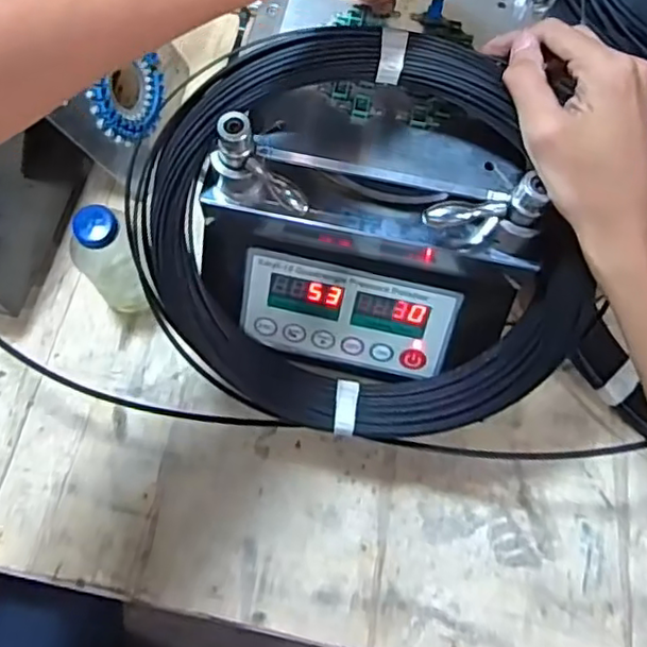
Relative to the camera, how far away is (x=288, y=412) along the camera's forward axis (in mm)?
493

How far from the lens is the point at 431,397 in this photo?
19.45 inches

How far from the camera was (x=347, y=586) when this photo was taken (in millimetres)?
600

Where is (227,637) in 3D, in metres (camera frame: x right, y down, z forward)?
(-0.175, 0.521, 1.338)

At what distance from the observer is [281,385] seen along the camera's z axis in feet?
1.64

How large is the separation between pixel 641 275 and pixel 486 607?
352mm

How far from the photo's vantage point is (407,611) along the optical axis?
0.60 metres

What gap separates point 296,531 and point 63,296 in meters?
0.30

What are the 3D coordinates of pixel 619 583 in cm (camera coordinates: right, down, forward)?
(23.8, 19.4, 61.5)

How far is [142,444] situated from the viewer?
0.61m

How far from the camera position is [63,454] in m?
0.61

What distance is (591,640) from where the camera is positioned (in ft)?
1.98

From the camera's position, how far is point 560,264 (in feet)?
1.39

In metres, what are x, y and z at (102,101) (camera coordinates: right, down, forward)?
(-0.205, -0.206, 0.562)

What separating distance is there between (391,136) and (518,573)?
0.39 m

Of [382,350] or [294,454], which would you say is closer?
[382,350]

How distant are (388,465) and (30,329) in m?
0.35

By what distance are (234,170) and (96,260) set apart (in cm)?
26.7

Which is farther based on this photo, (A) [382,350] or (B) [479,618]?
(B) [479,618]

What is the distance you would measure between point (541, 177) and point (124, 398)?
0.43 metres
